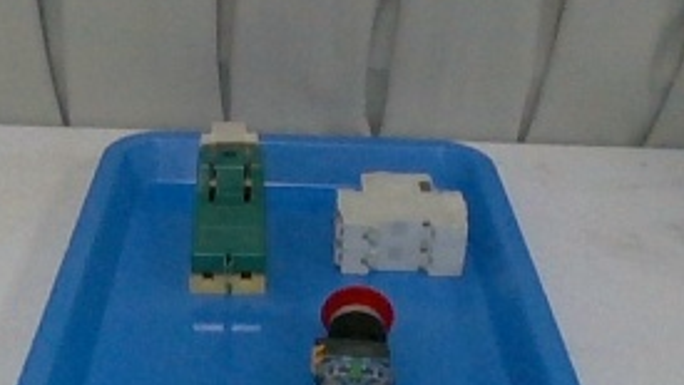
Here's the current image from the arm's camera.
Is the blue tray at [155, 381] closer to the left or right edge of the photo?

left

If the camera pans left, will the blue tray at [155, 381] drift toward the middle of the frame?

yes

